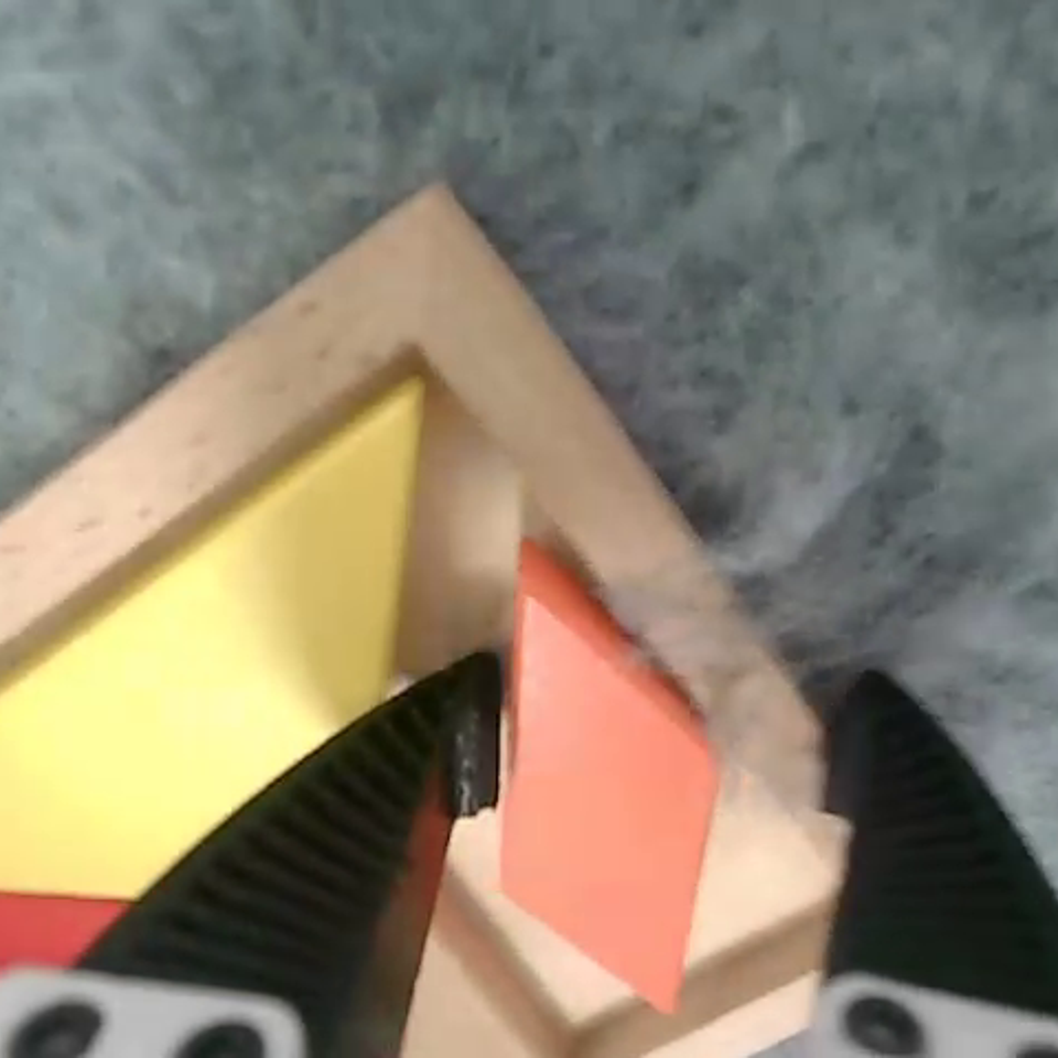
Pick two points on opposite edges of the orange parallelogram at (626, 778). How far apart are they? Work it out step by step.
Physical span ≈ 2.5 cm
Opposite edges: (508, 769), (717, 786)
Apparent span = √((717 - 508)² + (786 - 769)²) = 210 px
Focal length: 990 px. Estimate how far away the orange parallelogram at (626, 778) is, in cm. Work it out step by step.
Distance from the camera = focal length · physical span / apparent span = 990 · 2.5 / 210 = 11.8 cm
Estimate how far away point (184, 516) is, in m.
0.10
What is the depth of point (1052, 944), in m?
0.08
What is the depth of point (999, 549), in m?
0.12
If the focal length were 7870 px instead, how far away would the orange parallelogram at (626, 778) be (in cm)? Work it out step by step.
Distance from the camera = focal length · physical span / apparent span = 7870 · 2.5 / 210 = 93.7 cm
